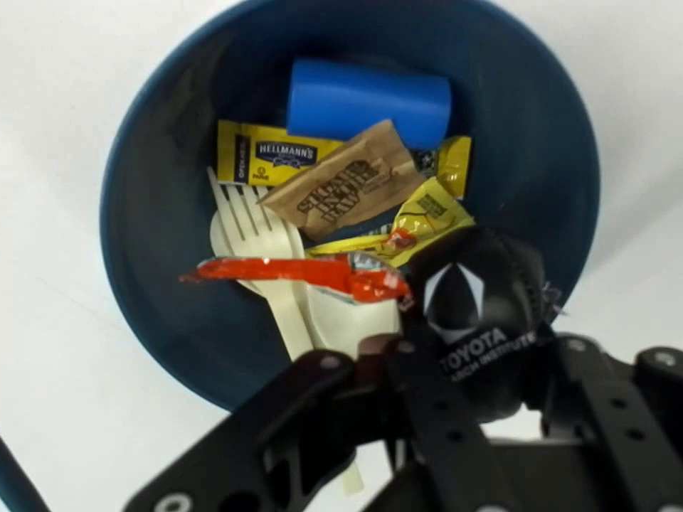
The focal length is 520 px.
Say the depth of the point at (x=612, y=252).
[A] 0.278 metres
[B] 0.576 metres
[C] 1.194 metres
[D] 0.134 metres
A
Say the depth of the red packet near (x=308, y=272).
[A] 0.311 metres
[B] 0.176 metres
B
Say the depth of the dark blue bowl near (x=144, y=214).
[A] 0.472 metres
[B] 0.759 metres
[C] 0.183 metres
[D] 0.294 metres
C
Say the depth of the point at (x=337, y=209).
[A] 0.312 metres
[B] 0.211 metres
B
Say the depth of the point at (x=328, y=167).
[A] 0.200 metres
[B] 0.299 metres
A
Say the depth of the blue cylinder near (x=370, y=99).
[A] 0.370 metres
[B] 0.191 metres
B
